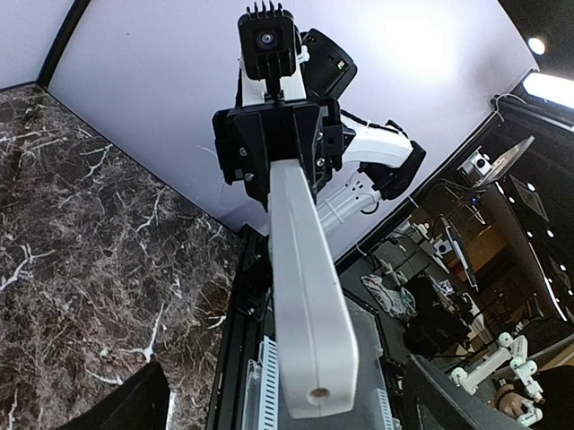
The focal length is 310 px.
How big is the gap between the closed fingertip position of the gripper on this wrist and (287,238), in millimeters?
49

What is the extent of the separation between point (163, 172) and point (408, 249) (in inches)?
156.66

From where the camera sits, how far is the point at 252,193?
22.9 cm

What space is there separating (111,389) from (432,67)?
88.7 centimetres

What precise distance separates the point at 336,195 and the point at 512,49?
663 mm

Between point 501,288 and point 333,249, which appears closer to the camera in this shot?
point 333,249

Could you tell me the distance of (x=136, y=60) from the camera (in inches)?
24.91

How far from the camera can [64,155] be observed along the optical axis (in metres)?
0.512

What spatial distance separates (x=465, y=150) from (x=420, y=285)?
323.4 centimetres

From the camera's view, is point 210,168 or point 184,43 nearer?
point 184,43

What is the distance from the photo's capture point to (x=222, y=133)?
23.7 centimetres

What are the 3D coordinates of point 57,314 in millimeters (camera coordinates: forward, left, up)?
(318, 291, -130)

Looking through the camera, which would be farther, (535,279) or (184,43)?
(535,279)

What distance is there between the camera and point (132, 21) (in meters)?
0.585

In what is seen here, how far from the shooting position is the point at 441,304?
3.049 metres

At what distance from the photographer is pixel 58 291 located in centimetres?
34.1

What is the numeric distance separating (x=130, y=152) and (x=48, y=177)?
31.0cm

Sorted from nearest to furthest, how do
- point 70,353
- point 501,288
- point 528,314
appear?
point 70,353
point 528,314
point 501,288

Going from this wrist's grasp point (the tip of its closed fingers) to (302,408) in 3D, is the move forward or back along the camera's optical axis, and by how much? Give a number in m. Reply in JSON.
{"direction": "back", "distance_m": 0.020}

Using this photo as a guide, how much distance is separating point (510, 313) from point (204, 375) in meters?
4.555

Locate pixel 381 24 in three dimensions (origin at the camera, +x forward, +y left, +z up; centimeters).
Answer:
(58.9, -23.6, 44.2)

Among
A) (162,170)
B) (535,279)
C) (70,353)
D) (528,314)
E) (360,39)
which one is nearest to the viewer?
(70,353)

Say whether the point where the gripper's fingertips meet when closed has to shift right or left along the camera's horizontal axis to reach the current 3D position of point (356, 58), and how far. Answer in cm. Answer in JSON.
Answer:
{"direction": "right", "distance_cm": 17.5}

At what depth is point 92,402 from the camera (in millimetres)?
273

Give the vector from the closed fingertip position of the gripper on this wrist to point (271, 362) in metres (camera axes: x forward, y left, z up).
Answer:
(0.440, 0.018, -0.220)

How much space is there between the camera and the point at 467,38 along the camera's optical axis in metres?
0.583

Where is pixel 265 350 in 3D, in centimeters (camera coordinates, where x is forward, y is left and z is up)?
(54.6, 2.6, -25.5)
